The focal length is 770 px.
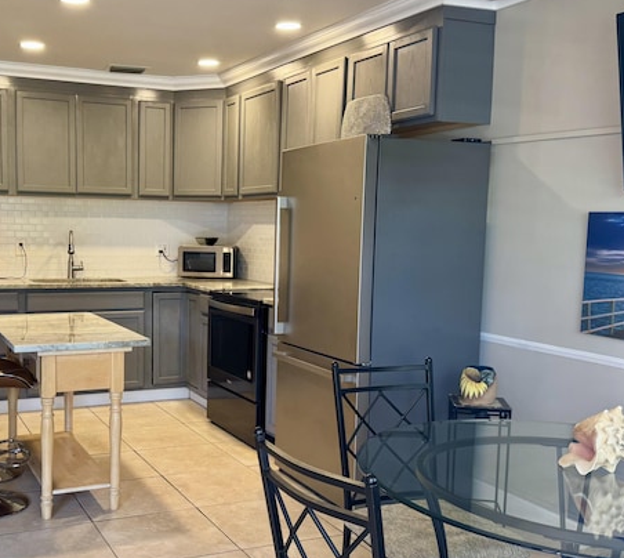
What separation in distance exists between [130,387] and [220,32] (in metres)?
2.78

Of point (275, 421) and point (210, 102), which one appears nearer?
point (275, 421)

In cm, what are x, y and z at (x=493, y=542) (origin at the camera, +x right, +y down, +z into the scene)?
(54, 78, 228)

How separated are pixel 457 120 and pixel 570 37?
2.00 feet

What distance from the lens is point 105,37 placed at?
4.81 meters

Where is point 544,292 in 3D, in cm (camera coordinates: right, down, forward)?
(106, 6, 351)

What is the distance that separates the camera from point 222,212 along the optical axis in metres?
6.82

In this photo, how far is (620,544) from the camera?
158cm

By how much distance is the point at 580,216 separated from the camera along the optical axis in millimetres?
3329

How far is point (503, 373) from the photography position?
3.73 metres

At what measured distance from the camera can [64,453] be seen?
3.99 m

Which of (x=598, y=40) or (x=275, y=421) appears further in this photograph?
(x=275, y=421)

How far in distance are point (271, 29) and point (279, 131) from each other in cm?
81

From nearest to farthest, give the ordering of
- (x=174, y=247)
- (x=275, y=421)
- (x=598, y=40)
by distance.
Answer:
(x=598, y=40), (x=275, y=421), (x=174, y=247)

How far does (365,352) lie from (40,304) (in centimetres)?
298

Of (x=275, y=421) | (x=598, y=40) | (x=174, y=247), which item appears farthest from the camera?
(x=174, y=247)

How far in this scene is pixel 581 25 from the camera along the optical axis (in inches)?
131

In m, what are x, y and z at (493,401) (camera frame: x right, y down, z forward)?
(0.81, 0.55, 3.43)

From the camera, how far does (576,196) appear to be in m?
3.35

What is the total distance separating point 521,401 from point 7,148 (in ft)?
13.8

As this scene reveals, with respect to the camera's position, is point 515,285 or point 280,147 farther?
point 280,147

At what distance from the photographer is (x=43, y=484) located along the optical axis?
3.54 metres

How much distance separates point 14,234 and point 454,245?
12.9 ft
